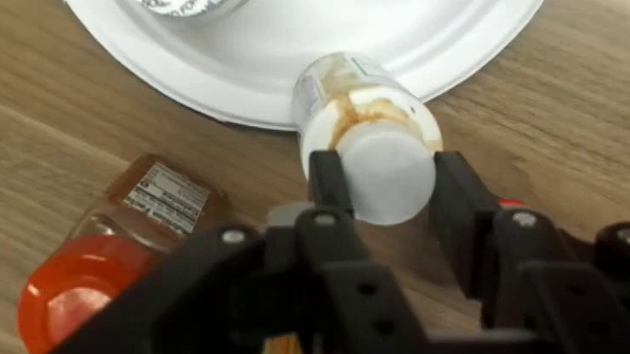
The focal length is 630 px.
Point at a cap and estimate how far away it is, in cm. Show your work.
Pixel: (388, 165)
Edge pixels: (376, 121), (404, 220)
Span in the image = √((404 - 376)² + (220 - 121)²) = 103 px
Actual span ≈ 2.7 cm
Depth = focal length · actual span / span in the image = 630 · 2.7 / 103 = 16.5 cm
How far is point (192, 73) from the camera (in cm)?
25.8
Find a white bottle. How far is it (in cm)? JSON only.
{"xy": [361, 117], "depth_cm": 17.4}
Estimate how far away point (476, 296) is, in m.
0.140
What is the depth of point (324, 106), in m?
0.184
